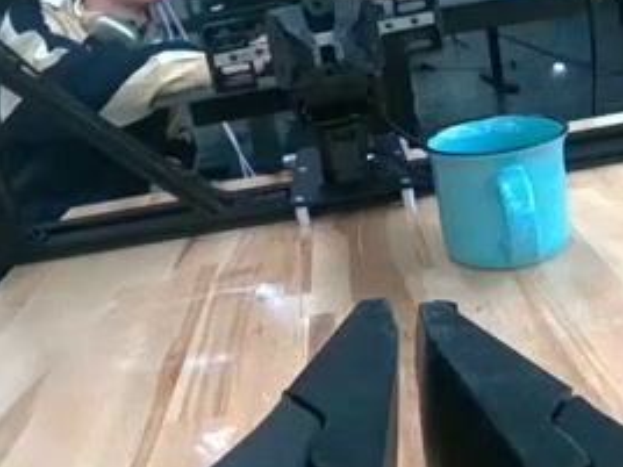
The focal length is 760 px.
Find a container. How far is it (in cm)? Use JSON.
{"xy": [493, 154], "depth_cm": 53.6}
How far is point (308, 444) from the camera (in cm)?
6.4
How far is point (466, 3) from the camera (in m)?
1.224
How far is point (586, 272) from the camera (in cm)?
54.8
